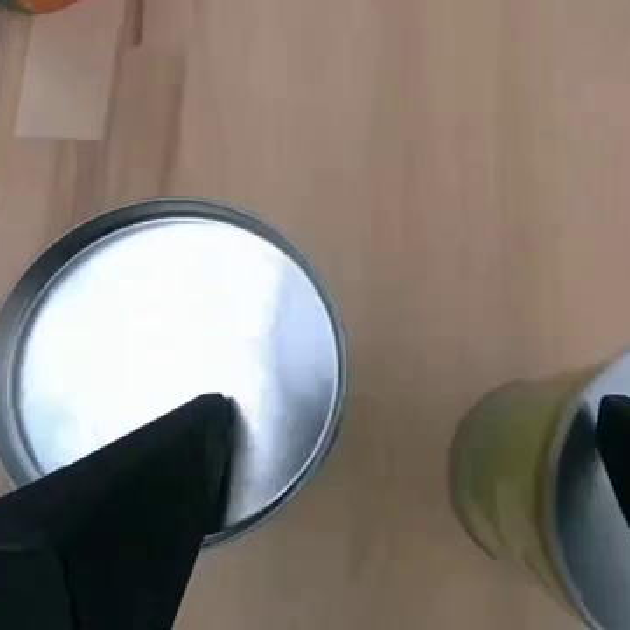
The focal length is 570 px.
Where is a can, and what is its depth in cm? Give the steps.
Location: (170, 307)
Edges: (0, 309), (340, 412)
Span in pixels = sqrt((340 - 0)^2 + (412 - 309)^2) = 355 px
Real span ≈ 6.8 cm
Distance from the camera = focal length * real span / span in pixels = 570 * 6.8 / 355 = 10.9 cm
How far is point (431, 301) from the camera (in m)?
0.213
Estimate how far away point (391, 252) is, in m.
0.215
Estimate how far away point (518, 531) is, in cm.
13.0
